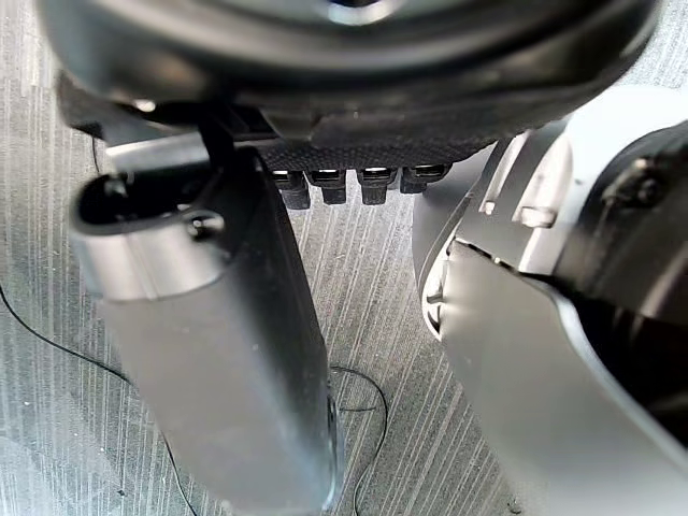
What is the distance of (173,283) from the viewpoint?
4.6 centimetres

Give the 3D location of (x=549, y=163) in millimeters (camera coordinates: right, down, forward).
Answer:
(43, -21, 69)

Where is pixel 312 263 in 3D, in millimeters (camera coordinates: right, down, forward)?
(-77, 5, 673)

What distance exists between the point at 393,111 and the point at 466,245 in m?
0.048

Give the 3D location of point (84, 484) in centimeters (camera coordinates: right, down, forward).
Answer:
(-74.0, 62.3, 89.3)

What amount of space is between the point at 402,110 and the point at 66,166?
89.4cm

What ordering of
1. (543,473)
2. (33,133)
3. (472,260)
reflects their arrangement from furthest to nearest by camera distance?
(33,133), (472,260), (543,473)

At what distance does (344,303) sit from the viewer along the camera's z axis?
686 mm

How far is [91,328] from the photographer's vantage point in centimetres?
77.2

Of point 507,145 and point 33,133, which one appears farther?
point 33,133

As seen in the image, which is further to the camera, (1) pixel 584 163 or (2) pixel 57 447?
(2) pixel 57 447

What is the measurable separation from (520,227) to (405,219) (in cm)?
56.2

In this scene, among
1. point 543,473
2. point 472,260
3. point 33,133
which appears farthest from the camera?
point 33,133

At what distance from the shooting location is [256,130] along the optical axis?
63 mm

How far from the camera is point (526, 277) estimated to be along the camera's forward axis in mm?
68

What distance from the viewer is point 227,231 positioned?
0.048 meters

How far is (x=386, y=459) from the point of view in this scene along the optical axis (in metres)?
0.761

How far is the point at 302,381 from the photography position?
0.071 meters

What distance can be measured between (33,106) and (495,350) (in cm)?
96.8

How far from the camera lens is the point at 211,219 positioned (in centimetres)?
4.7

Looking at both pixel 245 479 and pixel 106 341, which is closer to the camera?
pixel 245 479

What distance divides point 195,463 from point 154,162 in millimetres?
56

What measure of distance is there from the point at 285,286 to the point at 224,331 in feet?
0.048
